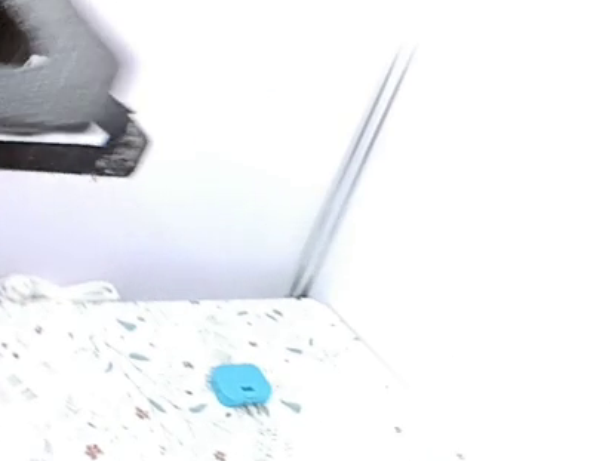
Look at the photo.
closest between point x=316, y=286 and point x=583, y=346 ... point x=583, y=346
viewer distance to point x=42, y=363 ... 47cm
measured depth of point x=46, y=433 ... 39cm
point x=408, y=217 camera range ... 73cm
estimated 3D distance, point x=46, y=433 to point x=592, y=94 ... 69cm
